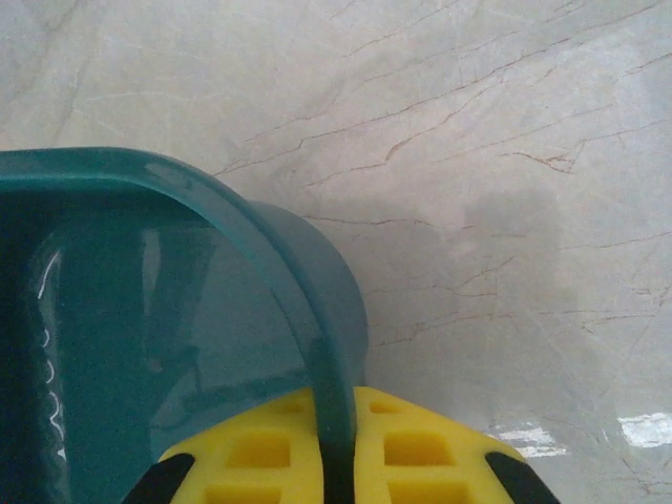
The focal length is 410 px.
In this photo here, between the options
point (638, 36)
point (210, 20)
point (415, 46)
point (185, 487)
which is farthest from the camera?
point (210, 20)

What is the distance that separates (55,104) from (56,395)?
142 millimetres

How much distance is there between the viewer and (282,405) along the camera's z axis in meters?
0.08

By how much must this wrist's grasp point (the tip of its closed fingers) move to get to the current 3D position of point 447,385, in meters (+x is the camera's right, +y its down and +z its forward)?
(0.039, 0.011, 0.050)

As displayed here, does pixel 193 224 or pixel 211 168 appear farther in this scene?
pixel 211 168

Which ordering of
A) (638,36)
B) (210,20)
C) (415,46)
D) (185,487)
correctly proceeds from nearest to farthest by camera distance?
(185,487) < (638,36) < (415,46) < (210,20)

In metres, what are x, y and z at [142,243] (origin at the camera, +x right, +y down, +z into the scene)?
(-0.069, -0.004, 0.150)

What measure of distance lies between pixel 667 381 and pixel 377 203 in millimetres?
103

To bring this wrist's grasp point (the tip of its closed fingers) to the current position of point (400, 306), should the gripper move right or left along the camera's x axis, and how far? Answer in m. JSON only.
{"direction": "right", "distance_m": 0.023}

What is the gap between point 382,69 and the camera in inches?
5.68

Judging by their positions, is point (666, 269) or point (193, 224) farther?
point (193, 224)

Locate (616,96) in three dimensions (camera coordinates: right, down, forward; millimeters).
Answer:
(84, -46, 119)

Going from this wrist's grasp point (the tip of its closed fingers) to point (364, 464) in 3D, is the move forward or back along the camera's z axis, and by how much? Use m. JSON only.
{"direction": "back", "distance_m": 0.033}

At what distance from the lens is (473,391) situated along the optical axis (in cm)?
14.0

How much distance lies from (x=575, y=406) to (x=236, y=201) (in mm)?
124

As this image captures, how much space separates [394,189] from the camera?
0.15 metres

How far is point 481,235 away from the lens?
0.446 ft

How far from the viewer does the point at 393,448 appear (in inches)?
2.76

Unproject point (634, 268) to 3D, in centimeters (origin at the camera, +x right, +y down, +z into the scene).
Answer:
(9.0, 0.4, 12.1)

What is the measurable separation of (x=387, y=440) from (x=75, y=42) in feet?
0.76

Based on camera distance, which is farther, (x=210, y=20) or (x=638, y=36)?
(x=210, y=20)

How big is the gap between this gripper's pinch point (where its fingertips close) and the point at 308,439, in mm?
26

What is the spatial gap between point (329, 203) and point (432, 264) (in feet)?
0.14

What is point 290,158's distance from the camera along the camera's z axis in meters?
0.16

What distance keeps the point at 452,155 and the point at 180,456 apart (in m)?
0.12

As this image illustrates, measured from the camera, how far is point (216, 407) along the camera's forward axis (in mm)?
155

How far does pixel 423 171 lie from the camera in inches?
5.57
